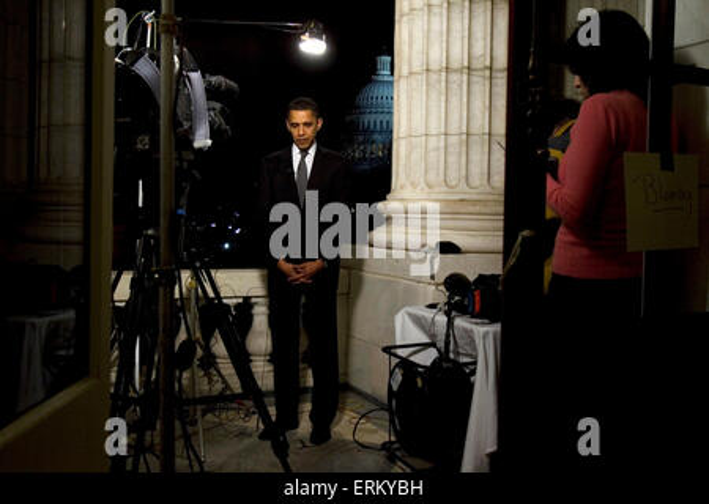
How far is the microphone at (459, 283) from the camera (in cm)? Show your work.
Edges: (442, 284), (472, 284)
Actual span across the view ≈ 14.0 cm
Span in pixels = 472 - 442 = 30 px
Focal length ≈ 590 px
Depth = focal length * actual span / span in pixels = 590 * 14.0 / 30 = 275.3 cm
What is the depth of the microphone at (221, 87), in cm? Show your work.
Edges: (204, 85), (239, 86)
Actual span across the view ≈ 19.6 cm
Span in pixels = sqrt((239 - 204)^2 + (86 - 85)^2) = 35 px
Depth = focal length * actual span / span in pixels = 590 * 19.6 / 35 = 330.4 cm
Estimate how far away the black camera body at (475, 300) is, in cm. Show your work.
Edges: (444, 290), (501, 290)
Actual span across the view ≈ 26.4 cm
Span in pixels = 501 - 444 = 57 px
Depth = focal length * actual span / span in pixels = 590 * 26.4 / 57 = 273.3 cm
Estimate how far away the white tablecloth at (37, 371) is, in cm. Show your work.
Edges: (21, 315), (21, 412)
Actual span across the view ≈ 12.8 cm
Span in pixels = 412 - 315 = 97 px
Depth = focal length * actual span / span in pixels = 590 * 12.8 / 97 = 77.9 cm
